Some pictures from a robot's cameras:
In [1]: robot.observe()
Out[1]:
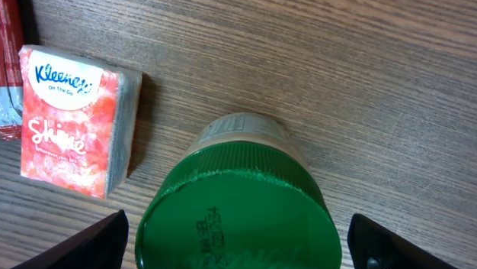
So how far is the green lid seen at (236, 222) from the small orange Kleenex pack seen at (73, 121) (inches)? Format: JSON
{"answer_in": 4.1}

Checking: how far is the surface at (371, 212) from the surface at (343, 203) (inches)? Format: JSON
{"answer_in": 0.8}

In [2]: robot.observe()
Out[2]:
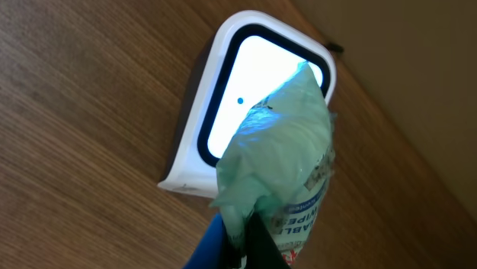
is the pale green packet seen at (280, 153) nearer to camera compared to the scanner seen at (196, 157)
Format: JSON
{"answer": true}

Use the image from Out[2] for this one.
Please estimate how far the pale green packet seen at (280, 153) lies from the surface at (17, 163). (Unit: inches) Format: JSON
{"answer_in": 6.6}

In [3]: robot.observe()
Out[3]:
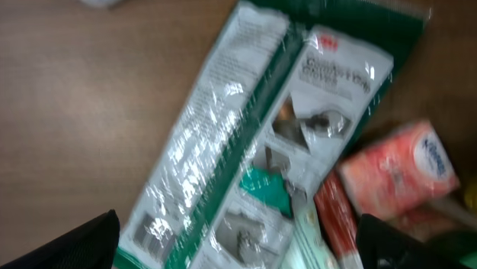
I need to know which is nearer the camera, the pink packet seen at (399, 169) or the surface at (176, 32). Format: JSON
{"answer": "pink packet seen at (399, 169)"}

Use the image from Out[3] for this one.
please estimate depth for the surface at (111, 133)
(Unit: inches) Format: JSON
{"answer_in": 9.0}

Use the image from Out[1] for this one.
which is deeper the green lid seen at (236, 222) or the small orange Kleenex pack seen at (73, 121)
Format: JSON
{"answer": "small orange Kleenex pack"}

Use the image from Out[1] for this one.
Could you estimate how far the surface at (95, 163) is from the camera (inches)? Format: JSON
{"answer_in": 5.3}

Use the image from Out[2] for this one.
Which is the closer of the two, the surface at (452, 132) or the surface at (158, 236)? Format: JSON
{"answer": "surface at (158, 236)"}

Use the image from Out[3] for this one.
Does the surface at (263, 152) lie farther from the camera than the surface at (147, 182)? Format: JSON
{"answer": false}

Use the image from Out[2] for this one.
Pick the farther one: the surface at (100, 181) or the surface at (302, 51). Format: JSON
{"answer": "surface at (100, 181)"}

